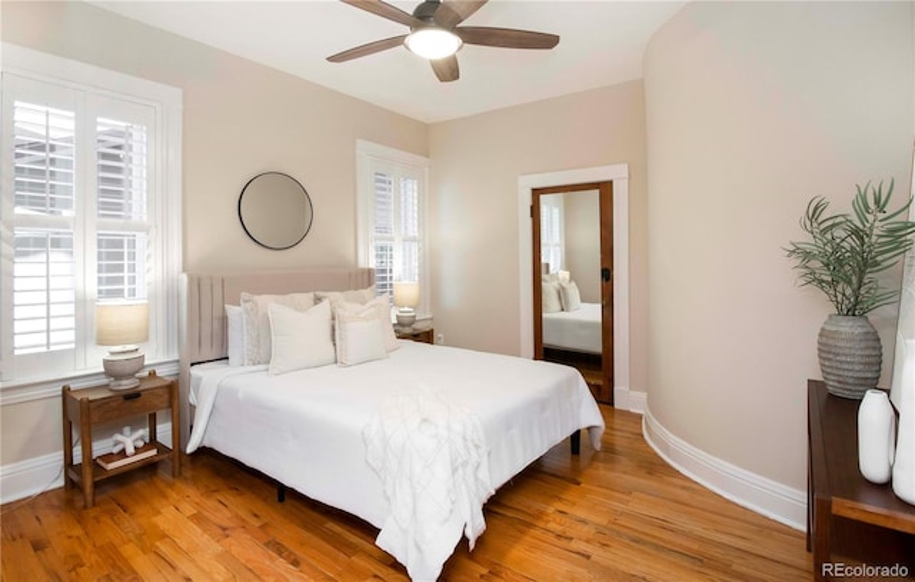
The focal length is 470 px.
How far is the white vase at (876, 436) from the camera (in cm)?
113.2
